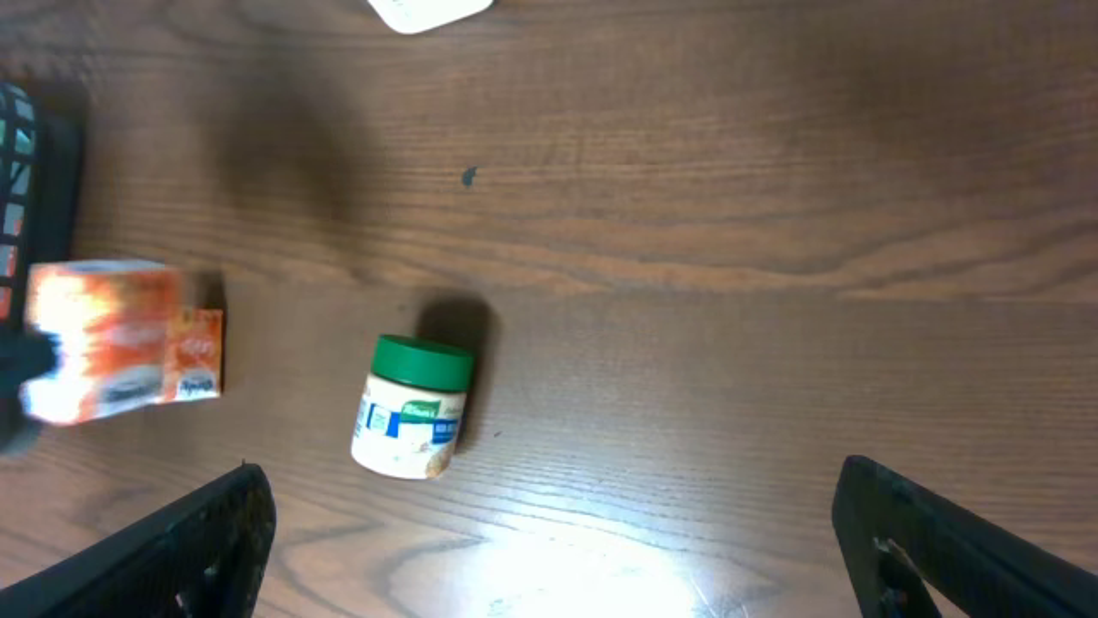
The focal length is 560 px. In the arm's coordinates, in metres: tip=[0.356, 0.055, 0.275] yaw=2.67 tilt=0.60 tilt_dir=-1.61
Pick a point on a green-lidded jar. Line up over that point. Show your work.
Green-lidded jar: at (421, 369)
Where the gripper would land: (664, 405)
Offset right in the image ≈ -0.145 m
Offset up in the image ≈ 0.022 m
Image right, in the arm's axes = (cos(yaw), sin(yaw)) = (cos(2.67), sin(2.67)) = (-0.891, 0.454)
Image up, in the arm's axes = (-sin(yaw), cos(yaw)) = (-0.454, -0.891)
Move = offset right · image right + offset up · image up = -0.145 · (-0.891, 0.454) + 0.022 · (-0.454, -0.891) = (0.119, -0.085) m
Target = tip + move = (0.356, 0.055) + (0.119, -0.085) = (0.475, -0.030) m
Length of the move = √(0.119² + (-0.085)²) = 0.146 m
Lined up already (within 0.02 m)? 0.146 ≥ 0.02, so no
